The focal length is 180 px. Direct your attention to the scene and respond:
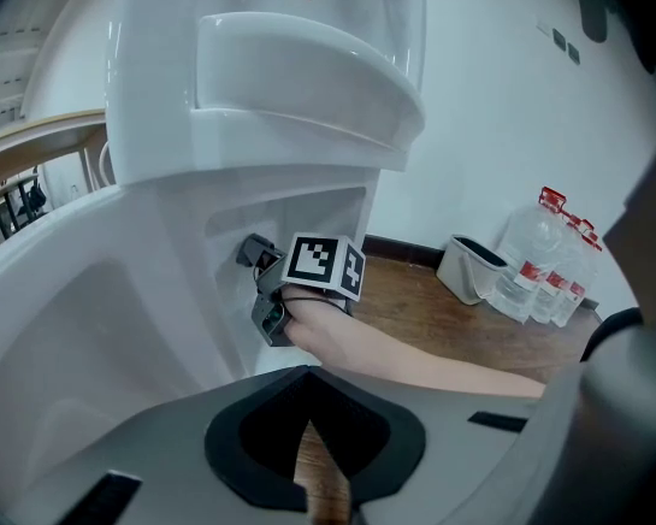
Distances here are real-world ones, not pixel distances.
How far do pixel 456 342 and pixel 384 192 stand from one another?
0.589 metres

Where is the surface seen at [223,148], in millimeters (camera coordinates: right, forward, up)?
(-37, 54, 43)

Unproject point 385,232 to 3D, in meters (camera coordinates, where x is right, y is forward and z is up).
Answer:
(0.252, 0.780, 0.130)

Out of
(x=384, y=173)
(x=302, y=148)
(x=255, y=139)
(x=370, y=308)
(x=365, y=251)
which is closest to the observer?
(x=255, y=139)

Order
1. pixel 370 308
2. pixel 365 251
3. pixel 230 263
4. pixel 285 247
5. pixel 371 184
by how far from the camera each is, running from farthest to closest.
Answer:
1. pixel 365 251
2. pixel 370 308
3. pixel 285 247
4. pixel 230 263
5. pixel 371 184

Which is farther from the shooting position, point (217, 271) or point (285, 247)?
point (285, 247)

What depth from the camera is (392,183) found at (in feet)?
2.199

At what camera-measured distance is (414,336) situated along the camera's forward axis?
19.03 inches

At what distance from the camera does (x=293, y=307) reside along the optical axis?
0.220 metres

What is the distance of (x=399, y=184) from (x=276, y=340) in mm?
694

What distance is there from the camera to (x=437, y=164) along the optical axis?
60.3cm

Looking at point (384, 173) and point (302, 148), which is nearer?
point (302, 148)

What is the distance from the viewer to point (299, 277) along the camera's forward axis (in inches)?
7.93

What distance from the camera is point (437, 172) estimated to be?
619 millimetres

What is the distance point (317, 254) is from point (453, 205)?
0.738m

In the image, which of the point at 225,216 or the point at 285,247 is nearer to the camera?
the point at 225,216

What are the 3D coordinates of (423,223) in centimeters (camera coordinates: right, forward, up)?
(40.4, 73.1, 16.8)

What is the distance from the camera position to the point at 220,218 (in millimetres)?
263

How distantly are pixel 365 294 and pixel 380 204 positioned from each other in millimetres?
373

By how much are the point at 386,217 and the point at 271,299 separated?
0.656 m

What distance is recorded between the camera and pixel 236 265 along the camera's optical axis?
32.7 centimetres

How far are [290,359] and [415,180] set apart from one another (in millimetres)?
734

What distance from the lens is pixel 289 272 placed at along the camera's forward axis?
206mm
